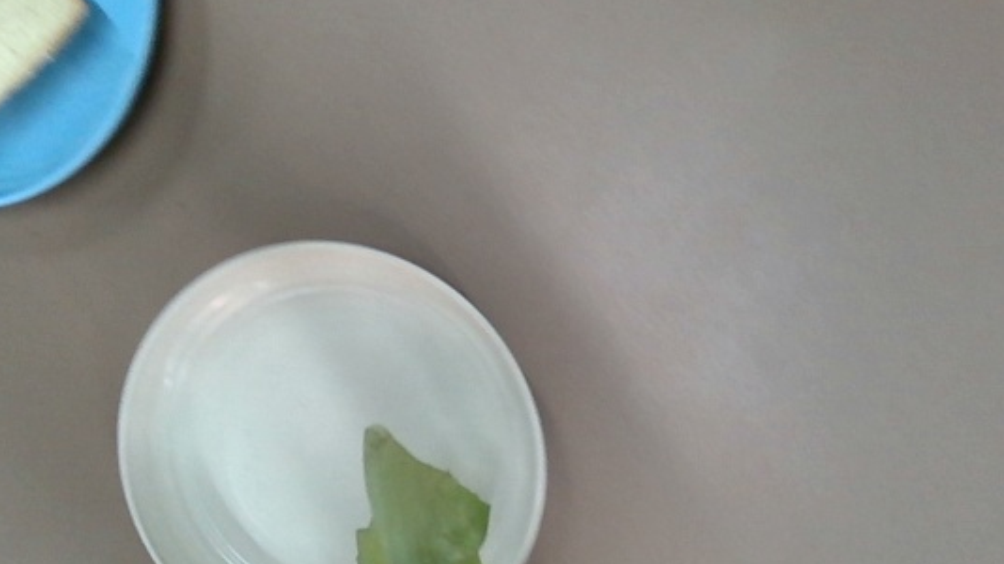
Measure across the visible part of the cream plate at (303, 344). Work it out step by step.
Actual size ~ 19.7 cm
Opposite edges: (120, 471), (528, 391)
Size in the image = sqrt((528 - 120)**2 + (471 - 391)**2) = 416 px
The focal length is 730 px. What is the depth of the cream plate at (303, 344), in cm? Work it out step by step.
Depth = focal length * actual size / size in the image = 730 * 19.7 / 416 = 34.6 cm
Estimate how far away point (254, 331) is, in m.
0.338
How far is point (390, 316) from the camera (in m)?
0.329
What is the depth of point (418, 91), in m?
0.323
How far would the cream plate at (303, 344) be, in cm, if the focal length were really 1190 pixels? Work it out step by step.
Depth = focal length * actual size / size in the image = 1190 * 19.7 / 416 = 56.4 cm
